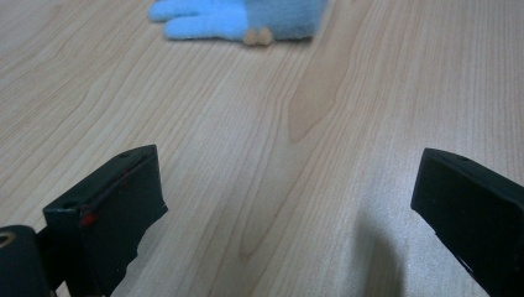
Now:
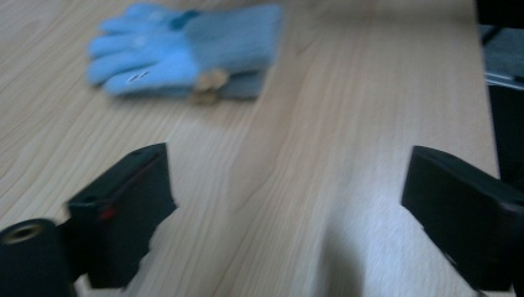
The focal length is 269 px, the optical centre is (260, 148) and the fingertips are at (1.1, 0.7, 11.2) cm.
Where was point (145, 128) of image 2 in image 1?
[203, 67]
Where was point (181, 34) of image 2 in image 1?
out of view
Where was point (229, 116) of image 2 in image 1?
[284, 60]
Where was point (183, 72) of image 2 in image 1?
[234, 25]
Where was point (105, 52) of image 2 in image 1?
[165, 0]
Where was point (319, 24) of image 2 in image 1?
out of view
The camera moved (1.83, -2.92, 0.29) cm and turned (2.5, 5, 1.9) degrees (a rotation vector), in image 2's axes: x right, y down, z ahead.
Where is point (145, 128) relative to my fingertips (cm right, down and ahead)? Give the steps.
Match in image 1: (203, 67)
Lens distortion: small
Without the rotation = (203, 67) rotated by (-2.5, -5, -1.9) degrees = (176, 80)
Parallax in y = 80 - 128 = -48 px
Pixels from centre = 80 - 148 = -68 px
Depth = (focal length * move down - pixels from centre * move ahead) / parallax = (269 * (-2.92) - (-68) * 0.29) / (-48) = (-785.48 - (-19.72)) / (-48) = -765.76 / (-48) = 16.0 cm
Right of the camera = (x - centre x) * depth / focal length = (145 - 260) * 16.0 / 269 = -6.8 cm
Down from the camera = (y - centre y) * depth / focal length = (128 - 148) * 16.0 / 269 = -1.2 cm
From the fingertips = (right, down, depth) - fingertips = (-6.8, -1.2, 16.0) - (1.1, 0.7, 11.2) = (-7.9, -1.9, 4.8) cm
Would the fingertips close on that exact spot? no
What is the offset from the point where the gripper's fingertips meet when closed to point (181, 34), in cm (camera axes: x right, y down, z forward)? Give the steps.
Match in image 1: out of view, so can't triangulate
Estimated depth ≈ 18.2 cm
Right of the camera = (x - centre x) * depth / focal length = (181 - 260) * 18.2 / 269 = -5.3 cm
Down from the camera = (y - centre y) * depth / focal length = (34 - 148) * 18.2 / 269 = -7.7 cm
From the fingertips = (right, down, depth) - fingertips = (-5.3, -7.7, 18.2) - (1.1, 0.7, 11.2) = (-6.4, -8.4, 7.0) cm
Would the fingertips close on that exact spot? no
